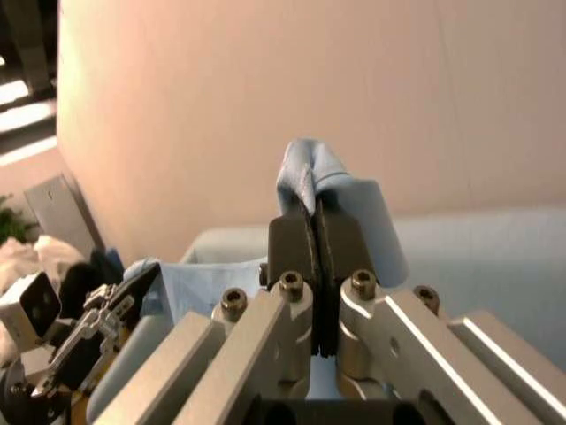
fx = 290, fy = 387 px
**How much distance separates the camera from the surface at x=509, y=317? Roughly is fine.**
Looks like 18 inches.

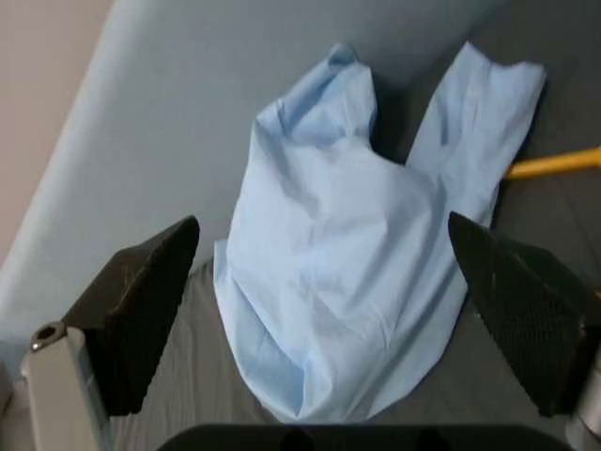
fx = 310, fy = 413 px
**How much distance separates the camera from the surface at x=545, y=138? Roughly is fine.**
Looks like 12 inches.

